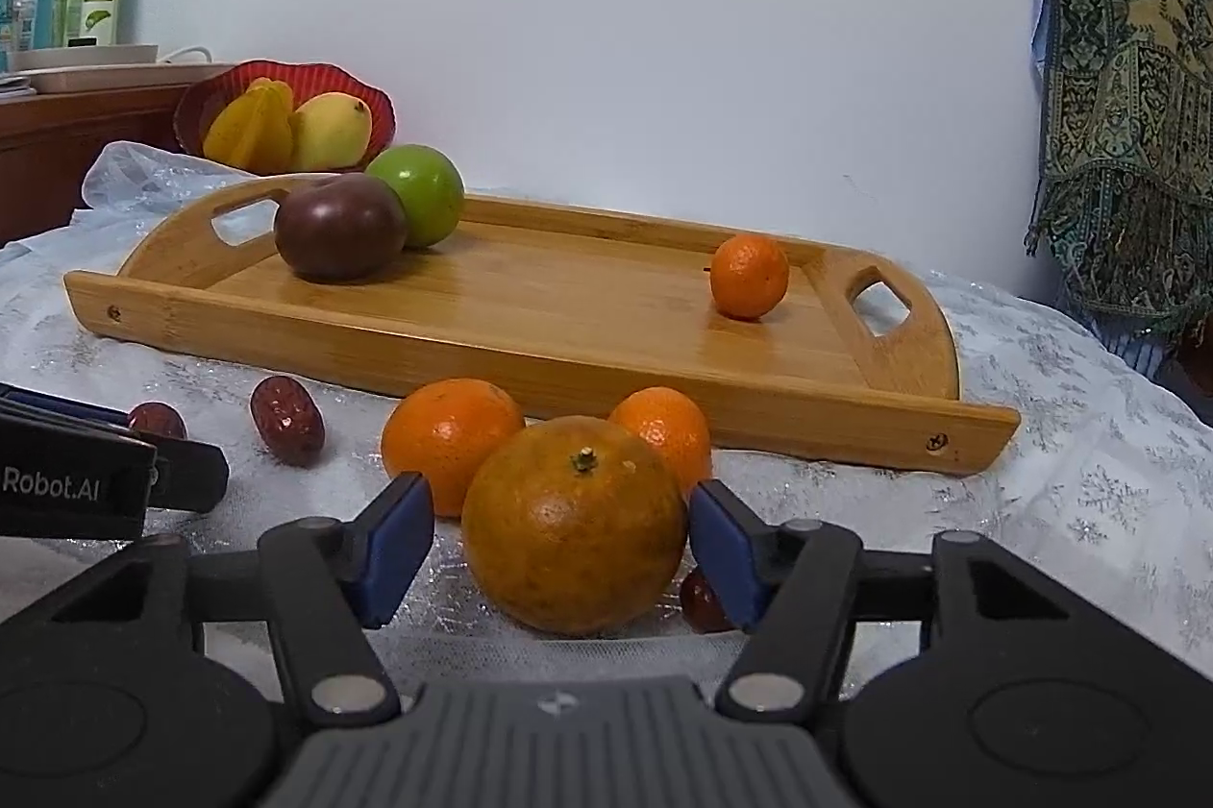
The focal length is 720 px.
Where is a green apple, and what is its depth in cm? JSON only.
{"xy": [422, 173], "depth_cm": 37.8}
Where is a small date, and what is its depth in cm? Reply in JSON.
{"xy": [288, 421], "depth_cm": 20.5}
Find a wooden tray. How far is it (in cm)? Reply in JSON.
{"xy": [571, 307], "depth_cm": 33.2}
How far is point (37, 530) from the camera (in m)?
0.091
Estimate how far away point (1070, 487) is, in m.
0.223
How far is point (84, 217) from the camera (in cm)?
42.1
